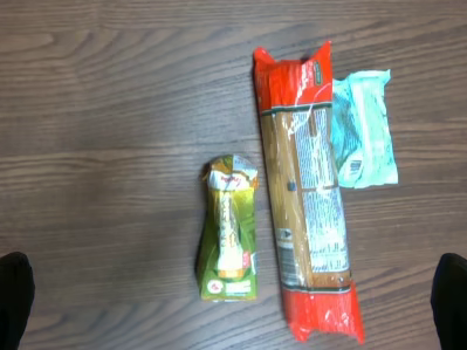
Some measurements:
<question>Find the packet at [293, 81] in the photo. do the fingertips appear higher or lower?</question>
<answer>lower</answer>
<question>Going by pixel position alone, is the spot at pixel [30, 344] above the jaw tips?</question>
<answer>no</answer>
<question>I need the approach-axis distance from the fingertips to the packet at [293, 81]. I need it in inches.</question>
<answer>11.4 inches</answer>
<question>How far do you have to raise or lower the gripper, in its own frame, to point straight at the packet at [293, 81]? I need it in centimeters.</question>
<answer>4.0 centimeters down</answer>
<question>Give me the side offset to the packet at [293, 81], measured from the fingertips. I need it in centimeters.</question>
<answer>6.5 centimeters right</answer>
